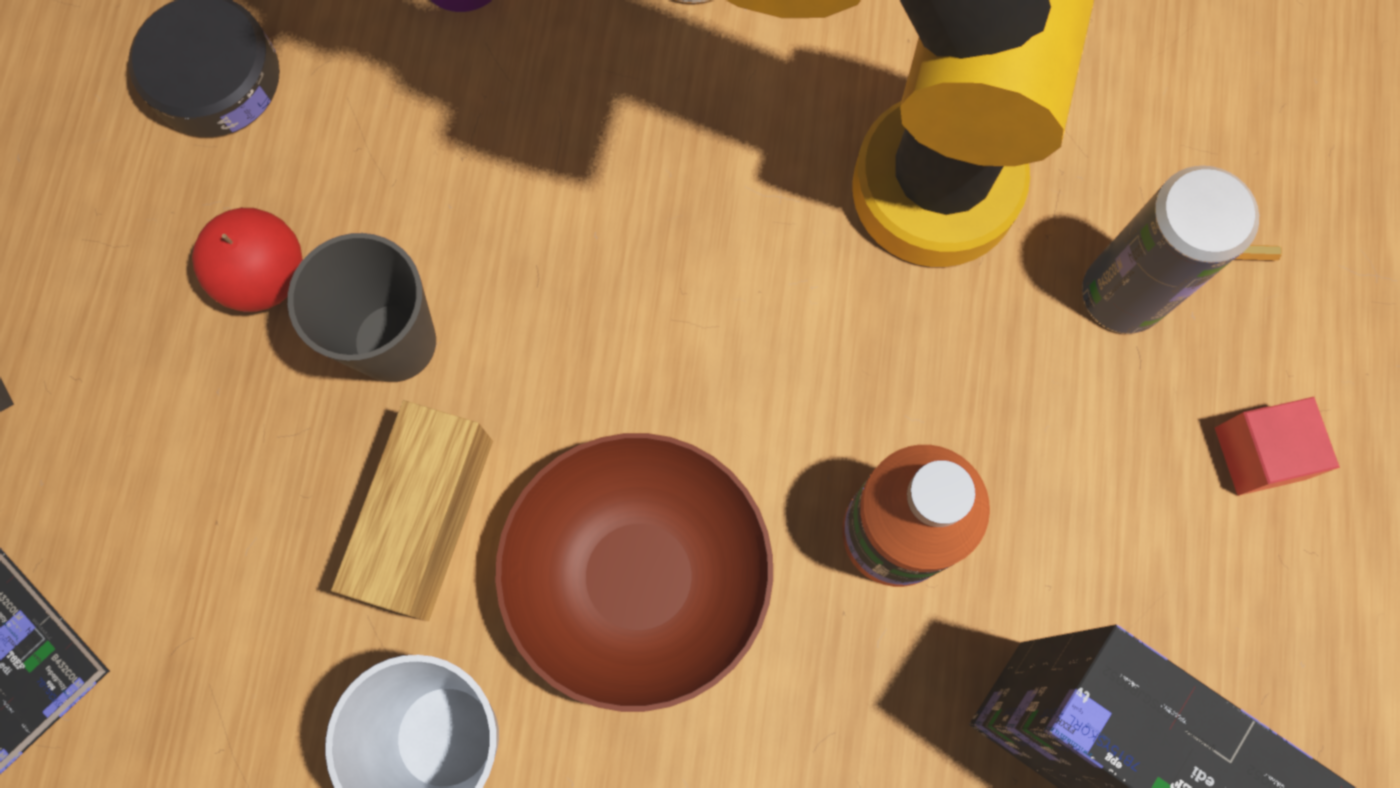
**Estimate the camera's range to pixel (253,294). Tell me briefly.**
Approximately 0.712 m.

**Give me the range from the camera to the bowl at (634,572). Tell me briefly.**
0.710 m from the camera.

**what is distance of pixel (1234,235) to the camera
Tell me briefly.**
0.622 m.

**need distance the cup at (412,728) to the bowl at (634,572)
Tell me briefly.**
Looks like 0.151 m.

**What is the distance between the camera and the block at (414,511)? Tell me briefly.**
About 0.671 m from the camera.

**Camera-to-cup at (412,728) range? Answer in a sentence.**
The camera is 0.689 m from the cup at (412,728).

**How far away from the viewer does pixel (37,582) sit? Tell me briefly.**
Somewhere near 0.713 m.

